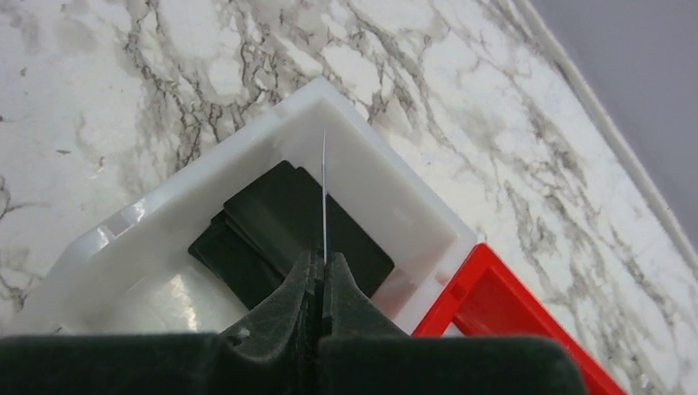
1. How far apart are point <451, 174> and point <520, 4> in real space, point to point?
0.266 m
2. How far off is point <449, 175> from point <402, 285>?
0.143 m
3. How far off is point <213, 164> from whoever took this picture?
0.180 m
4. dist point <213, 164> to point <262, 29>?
0.180 m
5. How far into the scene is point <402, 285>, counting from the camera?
0.220 m
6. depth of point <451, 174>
0.338 m
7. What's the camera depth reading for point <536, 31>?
0.469 m
